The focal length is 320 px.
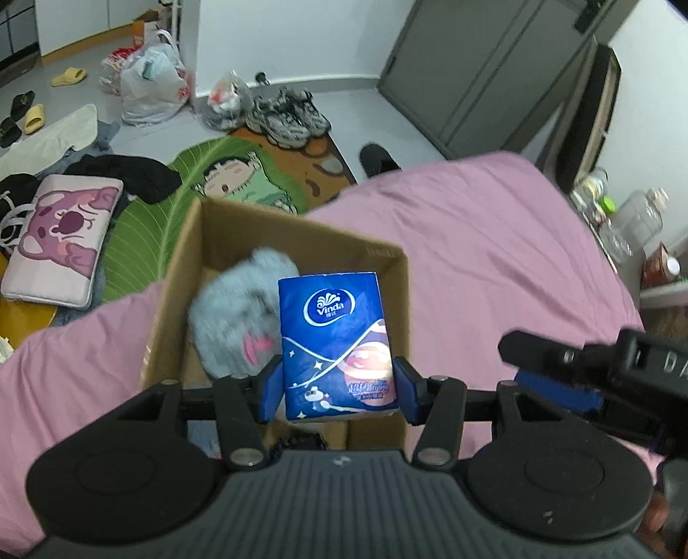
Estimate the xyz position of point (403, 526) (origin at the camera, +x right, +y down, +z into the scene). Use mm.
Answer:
(10, 39, 41)

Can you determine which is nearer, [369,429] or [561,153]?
[369,429]

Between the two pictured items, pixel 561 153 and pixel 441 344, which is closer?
pixel 441 344

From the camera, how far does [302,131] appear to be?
3.104 ft

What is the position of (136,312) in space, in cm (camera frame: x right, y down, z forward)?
(-16.7, 2.1, 22.4)

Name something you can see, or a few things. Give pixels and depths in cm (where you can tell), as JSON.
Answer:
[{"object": "grey plush toy", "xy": [241, 308], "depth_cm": 19.3}, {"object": "pink cushion", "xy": [60, 240]}, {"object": "pink bed cover", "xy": [474, 240], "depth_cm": 36.4}, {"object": "blue Vinda tissue pack", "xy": [332, 327], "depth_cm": 14.1}, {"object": "green leaf rug", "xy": [142, 240], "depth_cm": 69.2}, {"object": "open cardboard box", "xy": [275, 224], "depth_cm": 20.7}]

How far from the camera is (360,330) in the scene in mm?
141

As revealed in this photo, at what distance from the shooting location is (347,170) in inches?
39.75

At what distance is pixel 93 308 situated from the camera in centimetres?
57.0

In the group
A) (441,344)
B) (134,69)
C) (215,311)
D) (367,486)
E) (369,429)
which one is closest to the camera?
(367,486)

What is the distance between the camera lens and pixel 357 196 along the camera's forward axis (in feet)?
1.209

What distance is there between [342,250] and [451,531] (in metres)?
0.202

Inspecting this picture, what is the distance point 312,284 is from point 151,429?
10.1cm

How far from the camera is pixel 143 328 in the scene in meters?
0.220

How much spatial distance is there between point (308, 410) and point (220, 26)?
3.656ft

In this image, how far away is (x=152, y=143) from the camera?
0.851m

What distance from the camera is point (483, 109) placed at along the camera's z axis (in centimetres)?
99.8

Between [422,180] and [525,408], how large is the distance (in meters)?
0.371
